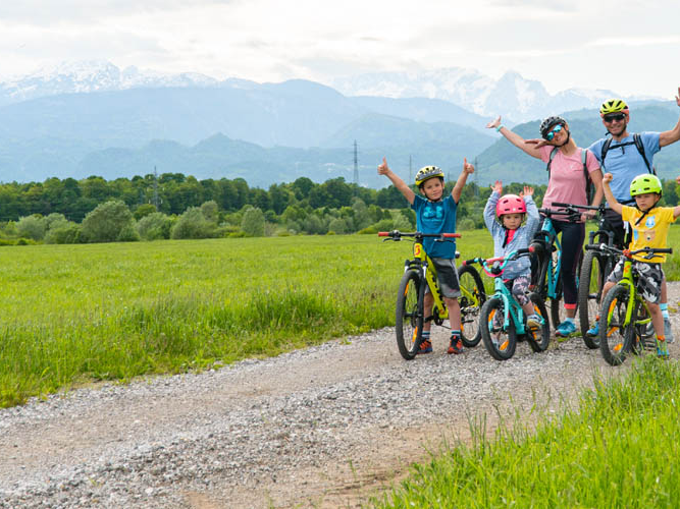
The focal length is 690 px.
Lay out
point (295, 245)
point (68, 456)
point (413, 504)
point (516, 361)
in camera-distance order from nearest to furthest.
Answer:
point (413, 504)
point (68, 456)
point (516, 361)
point (295, 245)

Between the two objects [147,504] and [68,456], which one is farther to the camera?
[68,456]

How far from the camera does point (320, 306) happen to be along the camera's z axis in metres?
10.9

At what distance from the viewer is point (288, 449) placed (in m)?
5.25

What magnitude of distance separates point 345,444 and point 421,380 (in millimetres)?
2064

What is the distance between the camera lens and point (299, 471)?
4.78 m

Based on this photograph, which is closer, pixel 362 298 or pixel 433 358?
pixel 433 358

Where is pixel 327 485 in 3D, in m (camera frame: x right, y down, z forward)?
(-0.08, 1.50, 4.51)

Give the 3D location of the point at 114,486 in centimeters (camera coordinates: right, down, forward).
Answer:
(-151, 155, 469)

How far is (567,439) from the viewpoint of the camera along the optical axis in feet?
13.6

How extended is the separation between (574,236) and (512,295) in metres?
1.37

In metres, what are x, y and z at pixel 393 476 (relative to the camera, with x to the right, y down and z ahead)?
(0.35, 1.45, 4.49)

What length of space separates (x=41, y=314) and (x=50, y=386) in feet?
14.5

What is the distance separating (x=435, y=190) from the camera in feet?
28.4

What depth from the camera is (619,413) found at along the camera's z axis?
4495 millimetres

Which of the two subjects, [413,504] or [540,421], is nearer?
[413,504]

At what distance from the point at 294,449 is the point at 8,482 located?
6.56 ft

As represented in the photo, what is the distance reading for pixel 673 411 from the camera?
4364mm

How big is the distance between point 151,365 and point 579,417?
5.45 meters

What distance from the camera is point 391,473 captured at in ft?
15.0

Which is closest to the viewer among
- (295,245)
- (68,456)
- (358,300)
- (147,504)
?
(147,504)

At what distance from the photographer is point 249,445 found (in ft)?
17.6

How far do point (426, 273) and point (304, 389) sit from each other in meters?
2.30
